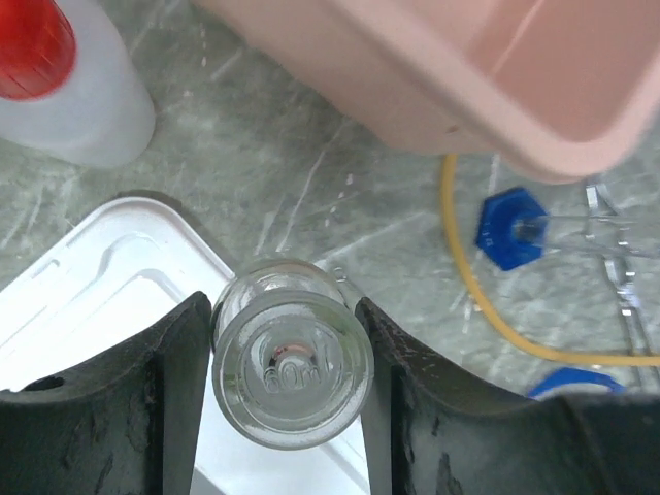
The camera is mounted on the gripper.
Query: How far is it from the point at (x=217, y=319) over to the point at (x=232, y=411)? Answer in centimeters. Return JSON.
Result: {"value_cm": 3.2}
Query: Are the camera and the point at (x=8, y=323) separated by more than 14 cm? Return JSON.
Result: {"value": true}
Query: Assess if the point at (x=217, y=319) is at a larger distance from the camera than the point at (x=406, y=274). Return JSON.
Result: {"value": false}
Query: Check whether the distance from the camera to the point at (x=422, y=365) is below 5.5 cm. Return JSON.
Result: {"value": false}
